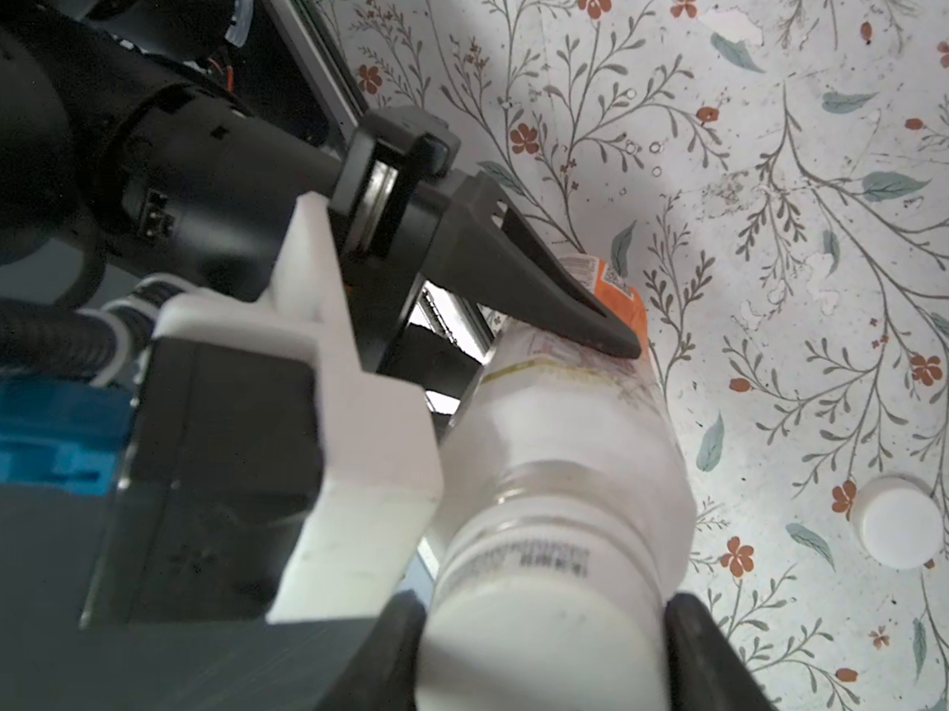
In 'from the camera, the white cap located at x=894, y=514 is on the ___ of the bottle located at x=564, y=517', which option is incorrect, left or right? left
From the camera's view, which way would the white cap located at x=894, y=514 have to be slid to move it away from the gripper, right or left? right
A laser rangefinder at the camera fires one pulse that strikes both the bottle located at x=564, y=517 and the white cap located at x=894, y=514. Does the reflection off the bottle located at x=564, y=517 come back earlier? yes
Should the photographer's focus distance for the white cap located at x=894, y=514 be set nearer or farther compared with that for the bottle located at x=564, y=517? farther
